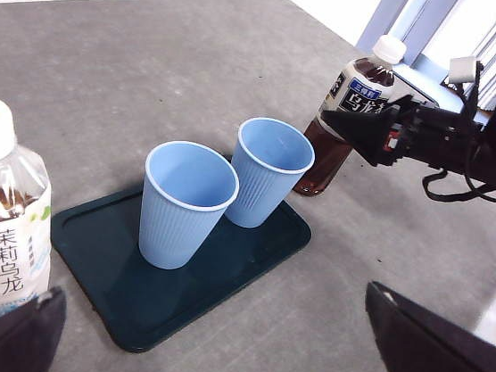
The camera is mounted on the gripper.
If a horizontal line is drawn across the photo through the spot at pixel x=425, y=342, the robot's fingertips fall above it.
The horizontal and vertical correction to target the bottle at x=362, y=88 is 15.6 centimetres to the right and 2.8 centimetres up.
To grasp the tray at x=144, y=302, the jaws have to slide left.
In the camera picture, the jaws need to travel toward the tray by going down.
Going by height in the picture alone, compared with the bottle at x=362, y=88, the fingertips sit lower.
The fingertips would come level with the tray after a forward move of 21.3 centimetres.
